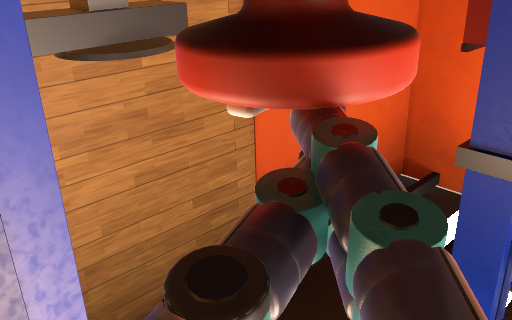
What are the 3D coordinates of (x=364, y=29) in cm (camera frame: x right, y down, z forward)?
(2.6, -3.1, 11.3)

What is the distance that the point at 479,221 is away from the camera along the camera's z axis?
3501mm

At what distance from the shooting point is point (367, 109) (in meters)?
6.81

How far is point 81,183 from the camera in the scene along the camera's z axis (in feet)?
13.36

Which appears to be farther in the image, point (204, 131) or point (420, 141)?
point (420, 141)

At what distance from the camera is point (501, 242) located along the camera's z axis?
3.42 m

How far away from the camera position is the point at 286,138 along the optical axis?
5.75 meters

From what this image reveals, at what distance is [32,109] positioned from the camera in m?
0.89

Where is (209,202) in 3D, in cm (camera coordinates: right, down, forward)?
(-50.4, 46.0, 517.9)

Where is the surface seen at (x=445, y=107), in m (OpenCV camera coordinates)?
(2.845, -0.788, 7.177)

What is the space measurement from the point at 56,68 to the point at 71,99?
270 millimetres

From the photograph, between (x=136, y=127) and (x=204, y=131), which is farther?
(x=204, y=131)

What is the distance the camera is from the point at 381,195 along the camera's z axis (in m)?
0.08

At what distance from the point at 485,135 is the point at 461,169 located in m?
4.30

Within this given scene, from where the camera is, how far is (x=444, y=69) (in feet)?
23.02

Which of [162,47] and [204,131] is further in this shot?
[204,131]

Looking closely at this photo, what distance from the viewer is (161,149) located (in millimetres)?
4550

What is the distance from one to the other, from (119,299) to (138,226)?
761mm

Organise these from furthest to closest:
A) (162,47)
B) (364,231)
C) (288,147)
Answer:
(288,147) > (162,47) > (364,231)

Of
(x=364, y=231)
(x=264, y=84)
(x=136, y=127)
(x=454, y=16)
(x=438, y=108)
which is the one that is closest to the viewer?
(x=364, y=231)

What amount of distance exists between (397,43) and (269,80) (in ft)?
0.10

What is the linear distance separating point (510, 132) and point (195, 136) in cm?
281.4

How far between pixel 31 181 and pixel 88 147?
325.4 cm
